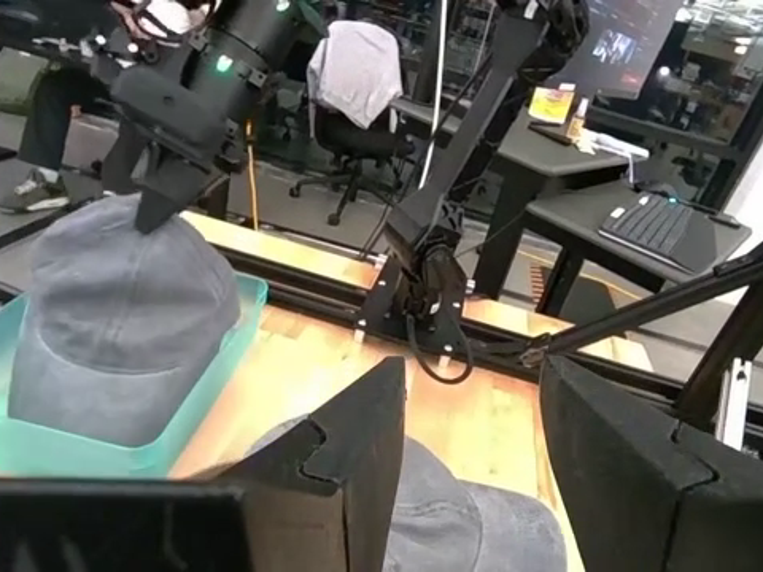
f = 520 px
A vertical partition drawn in the image halfway between the peak at x=104, y=391 and the grey hat at x=425, y=517 splits the picture in two. Which part holds the peak at x=104, y=391: right or left?
Left

If the robot was trying to centre the peak at x=104, y=391, did its aim overshoot to the right?
Yes

Suppose the wrist-camera picture is spun 180 degrees. Of the grey hat at x=425, y=517 or the peak at x=104, y=391, which ends up closer to the image's bottom?
The peak

